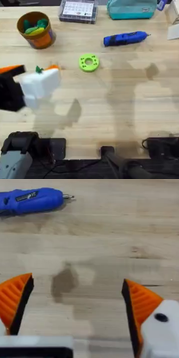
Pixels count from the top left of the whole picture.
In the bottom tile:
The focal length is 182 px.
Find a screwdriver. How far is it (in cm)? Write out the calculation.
Pixel: (16, 202)
Opposite edges: (18, 189), (20, 215)
Size in the image = √((20 - 18)² + (215 - 189)²) = 26 px
True size ≈ 5.3 cm
Distance from the camera = focal length × true size / size in the image = 182 × 5.3 / 26 = 37.1 cm
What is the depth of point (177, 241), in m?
0.401
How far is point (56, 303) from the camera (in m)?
0.397
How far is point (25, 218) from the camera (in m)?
0.411
